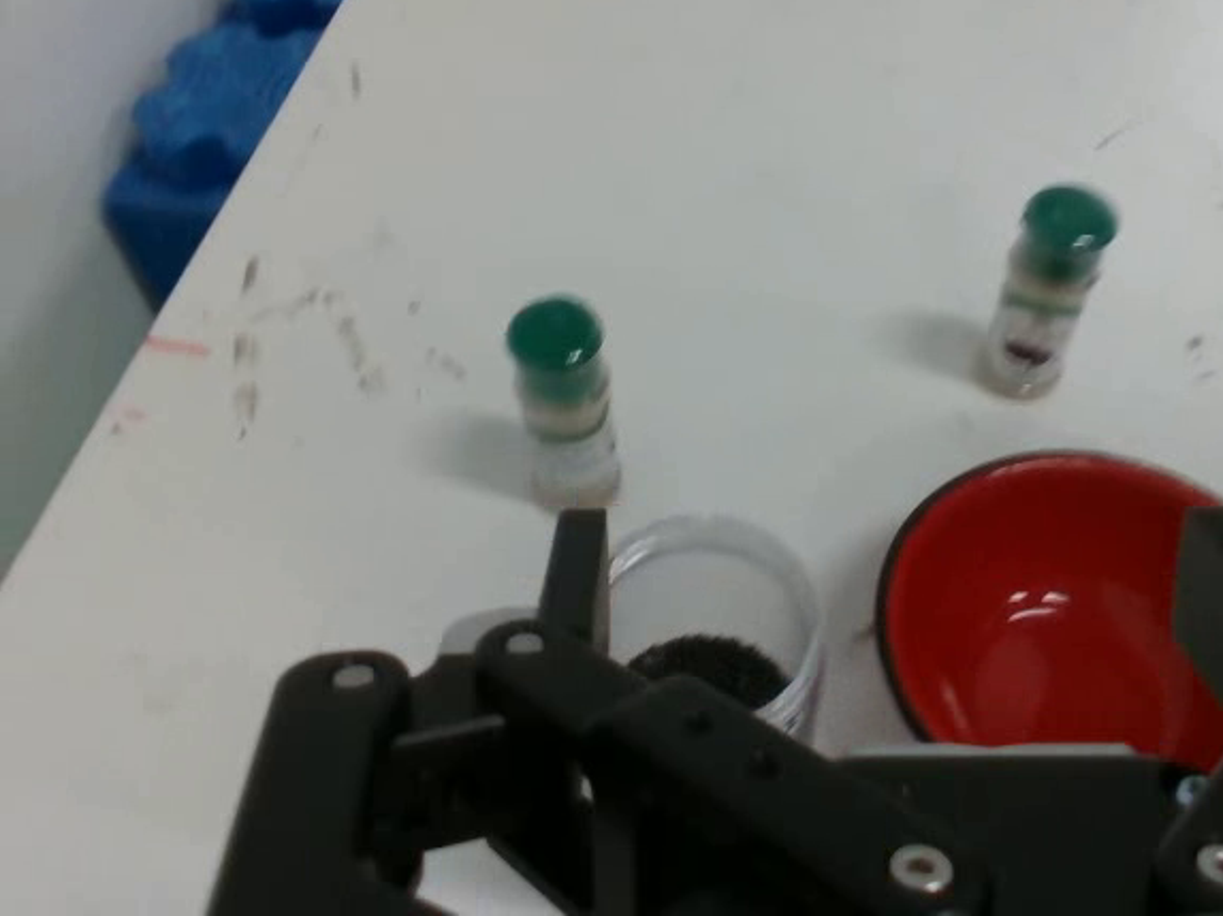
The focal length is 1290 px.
If a marble started at the jar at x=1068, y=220 and rolled straight toward the right edge of the photo, would it cross the photo's centre line?
no
Which image direction, right or left, takes a centred tool toward the jar?
right
